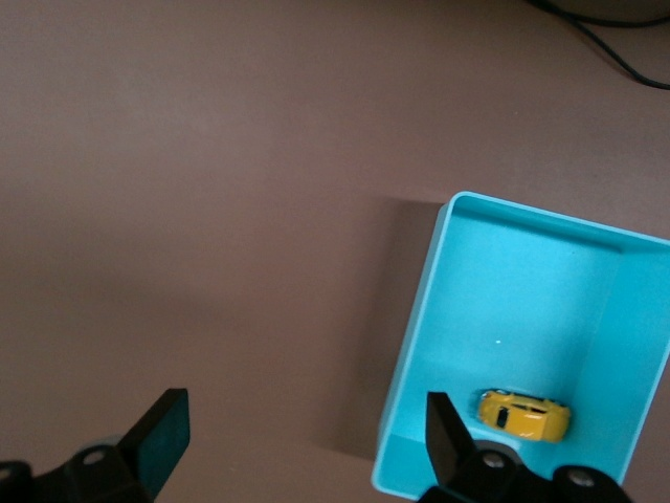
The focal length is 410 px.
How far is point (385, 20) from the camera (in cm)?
46.4
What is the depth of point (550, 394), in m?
0.50
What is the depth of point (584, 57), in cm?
45.5
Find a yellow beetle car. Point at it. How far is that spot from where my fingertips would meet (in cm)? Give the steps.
Where the fingertips would meet: pixel (310, 400), depth ≈ 16.4 cm
Yellow beetle car: pixel (529, 418), depth ≈ 47.0 cm
Ahead = object depth - fingertip depth = 47.0 - 16.4 = 30.6 cm
Right of the fingertips ≈ 23.5 cm
Down from the fingertips ≈ 13.4 cm
Straight-line distance = √(ahead² + right² + down²) = √(30.6² + 23.5² + 13.4²) = 40.8 cm
